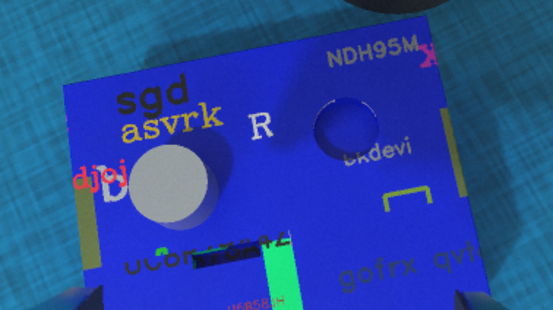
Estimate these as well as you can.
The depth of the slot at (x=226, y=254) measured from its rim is 0.01 meters.
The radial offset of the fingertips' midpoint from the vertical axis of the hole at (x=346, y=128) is 0.06 meters.
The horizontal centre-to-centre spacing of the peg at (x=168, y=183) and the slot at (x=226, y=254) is 0.03 meters.
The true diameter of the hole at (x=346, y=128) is 0.02 meters.
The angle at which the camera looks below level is 75°.
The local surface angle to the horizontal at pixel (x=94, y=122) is 0°.
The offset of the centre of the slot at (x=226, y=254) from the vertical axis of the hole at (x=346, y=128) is 0.06 meters.
